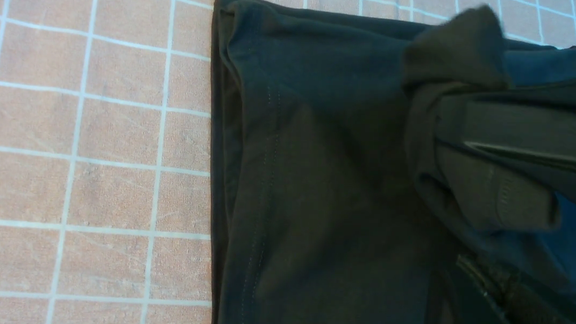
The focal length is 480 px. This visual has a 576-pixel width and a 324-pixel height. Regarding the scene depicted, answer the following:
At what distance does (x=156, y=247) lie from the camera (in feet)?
0.964

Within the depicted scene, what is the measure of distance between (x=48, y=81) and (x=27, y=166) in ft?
0.179

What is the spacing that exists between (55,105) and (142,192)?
7.4 centimetres

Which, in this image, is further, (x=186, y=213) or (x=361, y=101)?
(x=361, y=101)

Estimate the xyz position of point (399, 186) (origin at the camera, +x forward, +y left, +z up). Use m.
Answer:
(0.352, -0.081, -0.018)

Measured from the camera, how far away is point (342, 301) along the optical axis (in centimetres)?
31.9

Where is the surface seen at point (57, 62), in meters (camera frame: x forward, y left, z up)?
(0.304, 0.143, 0.062)

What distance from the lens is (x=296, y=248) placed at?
31.6 centimetres

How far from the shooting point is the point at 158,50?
32.8cm

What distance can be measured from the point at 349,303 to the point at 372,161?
10.1cm

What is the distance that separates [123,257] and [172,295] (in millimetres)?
37

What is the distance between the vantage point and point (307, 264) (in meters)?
0.316

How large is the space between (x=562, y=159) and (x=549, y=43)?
11.61 inches

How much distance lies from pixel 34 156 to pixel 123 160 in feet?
0.162

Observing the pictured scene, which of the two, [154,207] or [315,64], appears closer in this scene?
[154,207]

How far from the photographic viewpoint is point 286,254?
1.028 feet

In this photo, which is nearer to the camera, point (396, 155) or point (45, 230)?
point (45, 230)

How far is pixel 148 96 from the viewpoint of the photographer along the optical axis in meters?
0.317

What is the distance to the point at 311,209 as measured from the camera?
0.326 metres

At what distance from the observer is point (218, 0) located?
0.350m

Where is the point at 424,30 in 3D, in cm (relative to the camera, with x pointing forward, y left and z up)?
(40.4, -11.1, 10.8)
